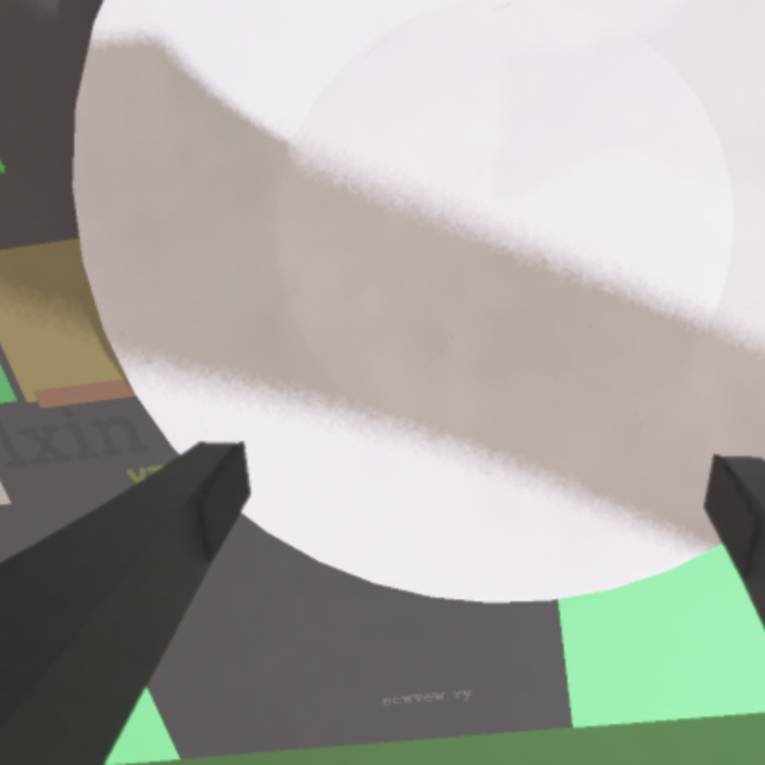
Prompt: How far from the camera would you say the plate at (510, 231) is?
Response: ~20.0 cm.

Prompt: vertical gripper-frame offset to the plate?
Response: Up: 1.7 cm.

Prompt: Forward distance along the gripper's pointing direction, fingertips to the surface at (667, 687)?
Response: ~11.5 cm.

